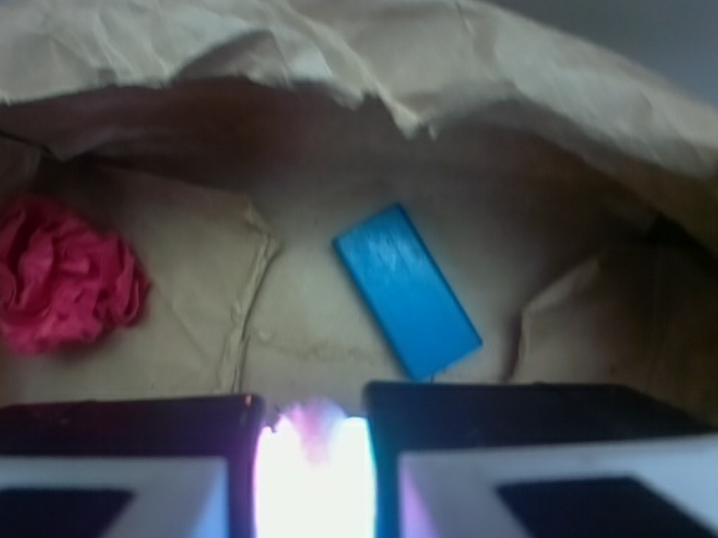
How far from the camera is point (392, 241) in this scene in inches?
6.93

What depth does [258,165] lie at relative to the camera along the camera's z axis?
0.617ft

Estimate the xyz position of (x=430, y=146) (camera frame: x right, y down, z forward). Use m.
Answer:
(0.027, -0.046, 0.184)

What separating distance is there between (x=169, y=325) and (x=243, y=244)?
44 mm

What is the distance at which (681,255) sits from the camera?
0.588ft

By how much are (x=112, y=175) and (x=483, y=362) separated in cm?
16.5

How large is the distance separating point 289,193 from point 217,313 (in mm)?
55

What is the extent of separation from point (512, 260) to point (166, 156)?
0.464ft

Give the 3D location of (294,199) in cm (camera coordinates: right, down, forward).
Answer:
(-2.5, -2.7, 18.9)

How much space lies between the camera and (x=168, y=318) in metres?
0.185

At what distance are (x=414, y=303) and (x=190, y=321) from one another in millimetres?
86

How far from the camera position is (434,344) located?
6.91 inches

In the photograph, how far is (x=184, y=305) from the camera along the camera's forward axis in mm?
185

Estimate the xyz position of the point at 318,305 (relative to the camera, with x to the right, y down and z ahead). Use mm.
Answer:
(-15, 14, 189)

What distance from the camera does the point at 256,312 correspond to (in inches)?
7.37

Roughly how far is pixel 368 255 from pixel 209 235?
6.3 cm

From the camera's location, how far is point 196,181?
188 mm

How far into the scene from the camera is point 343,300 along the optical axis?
189 millimetres
